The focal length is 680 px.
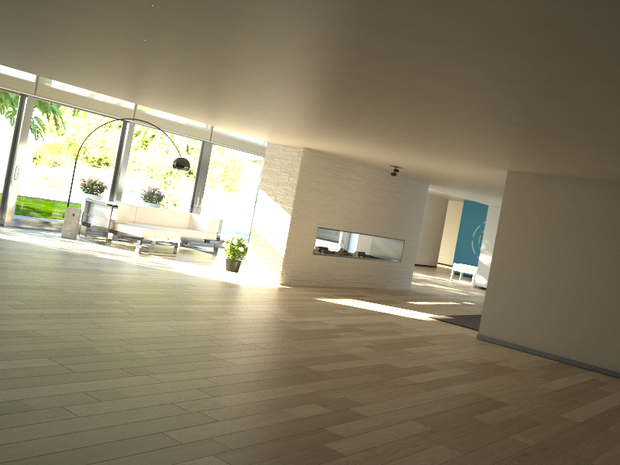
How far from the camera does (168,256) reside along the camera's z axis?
419 inches

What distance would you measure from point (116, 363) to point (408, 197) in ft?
27.6

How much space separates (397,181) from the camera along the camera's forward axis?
11489 mm

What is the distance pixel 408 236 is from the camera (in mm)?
12092

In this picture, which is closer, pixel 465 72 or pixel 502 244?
pixel 465 72

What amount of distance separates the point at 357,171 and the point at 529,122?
6.02 metres

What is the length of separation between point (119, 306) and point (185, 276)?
2705 mm

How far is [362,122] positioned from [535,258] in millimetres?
2812

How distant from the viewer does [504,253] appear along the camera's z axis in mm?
7676

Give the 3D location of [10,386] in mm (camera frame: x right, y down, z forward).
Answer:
(-1466, 752, 3360)

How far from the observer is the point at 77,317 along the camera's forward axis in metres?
5.15

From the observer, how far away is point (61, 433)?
2.90 meters

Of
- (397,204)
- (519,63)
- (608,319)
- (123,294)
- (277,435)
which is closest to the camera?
(519,63)

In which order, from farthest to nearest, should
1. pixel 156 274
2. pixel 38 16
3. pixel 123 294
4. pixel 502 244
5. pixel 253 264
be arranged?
pixel 253 264, pixel 156 274, pixel 502 244, pixel 123 294, pixel 38 16

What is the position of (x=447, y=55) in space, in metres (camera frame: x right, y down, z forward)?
(0.65, -0.84, 3.21)

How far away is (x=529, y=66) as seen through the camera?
3137 mm

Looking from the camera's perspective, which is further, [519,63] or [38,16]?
[38,16]

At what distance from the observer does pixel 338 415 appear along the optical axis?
3.87 m

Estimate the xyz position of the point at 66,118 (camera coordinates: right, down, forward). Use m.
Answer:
(-4.00, -1.88, 11.11)

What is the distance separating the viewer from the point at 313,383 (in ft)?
14.7

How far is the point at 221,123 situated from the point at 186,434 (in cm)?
562

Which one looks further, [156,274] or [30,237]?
[30,237]

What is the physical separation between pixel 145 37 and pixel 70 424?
2.26m
